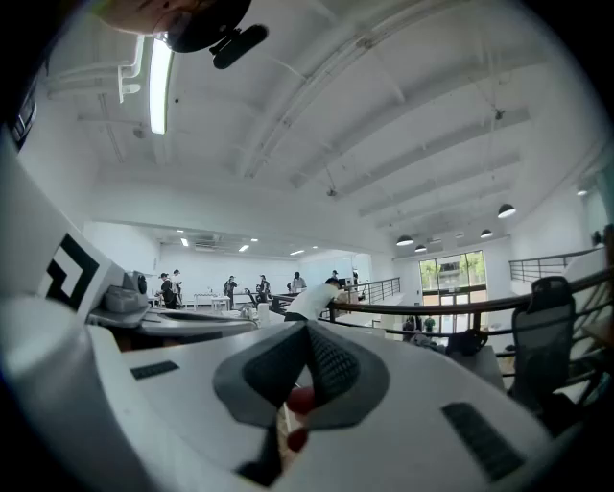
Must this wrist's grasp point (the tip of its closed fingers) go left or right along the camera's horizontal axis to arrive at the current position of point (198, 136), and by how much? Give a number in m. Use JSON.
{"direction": "left", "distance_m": 1.801}

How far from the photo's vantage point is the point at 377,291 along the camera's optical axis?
5548mm

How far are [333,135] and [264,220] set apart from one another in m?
2.132

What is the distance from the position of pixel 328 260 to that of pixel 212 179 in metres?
5.025

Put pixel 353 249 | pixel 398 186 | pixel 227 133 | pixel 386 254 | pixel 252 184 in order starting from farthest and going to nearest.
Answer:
pixel 386 254, pixel 353 249, pixel 398 186, pixel 252 184, pixel 227 133

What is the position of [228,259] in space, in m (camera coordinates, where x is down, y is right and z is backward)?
(0.528, -3.625, -6.056)

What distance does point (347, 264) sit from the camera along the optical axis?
5814 millimetres

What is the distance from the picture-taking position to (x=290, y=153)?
247.5 centimetres

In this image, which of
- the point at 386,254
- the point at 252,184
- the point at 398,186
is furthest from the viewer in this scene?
the point at 386,254

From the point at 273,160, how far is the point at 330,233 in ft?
8.133

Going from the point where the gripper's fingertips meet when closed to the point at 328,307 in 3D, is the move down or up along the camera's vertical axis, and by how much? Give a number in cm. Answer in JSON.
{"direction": "down", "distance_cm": 65.2}

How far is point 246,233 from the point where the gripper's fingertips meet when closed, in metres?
2.905

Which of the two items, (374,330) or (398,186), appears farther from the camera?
(398,186)

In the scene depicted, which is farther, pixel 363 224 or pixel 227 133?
pixel 363 224

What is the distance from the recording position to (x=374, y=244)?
5671 mm

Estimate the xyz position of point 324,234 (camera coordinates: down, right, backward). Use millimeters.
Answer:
(-374, 448, -4027)

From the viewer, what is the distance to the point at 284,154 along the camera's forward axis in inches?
97.63

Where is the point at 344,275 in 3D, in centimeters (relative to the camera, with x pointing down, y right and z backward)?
(110.3, 147.3, -574.9)

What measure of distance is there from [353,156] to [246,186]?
2.377m

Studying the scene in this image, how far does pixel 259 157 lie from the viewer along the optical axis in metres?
2.224

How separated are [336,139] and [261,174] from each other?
1.697 m

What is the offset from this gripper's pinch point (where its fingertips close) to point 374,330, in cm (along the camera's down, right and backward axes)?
(42.8, 39.4, -63.5)

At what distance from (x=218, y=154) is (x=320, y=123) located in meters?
1.890

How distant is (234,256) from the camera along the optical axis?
6.200 meters

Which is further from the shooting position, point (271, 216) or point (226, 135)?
point (271, 216)

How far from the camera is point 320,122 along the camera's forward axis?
73.77 inches

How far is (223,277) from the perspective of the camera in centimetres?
583.0
